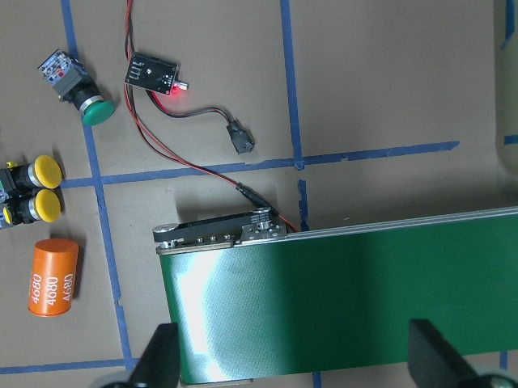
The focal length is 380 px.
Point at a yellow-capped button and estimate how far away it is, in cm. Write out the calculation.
Location: (47, 171)
Endpoints: (35, 159), (59, 183)
Size in pixels = √((59 - 35)² + (183 - 159)²) = 34 px
Physical size ≈ 3.6 cm
Distance from the camera = focal length × physical size / size in pixels = 380 × 3.6 / 34 = 40.2 cm
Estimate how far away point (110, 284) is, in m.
0.470
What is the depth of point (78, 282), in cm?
47.1
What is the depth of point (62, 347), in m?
0.486
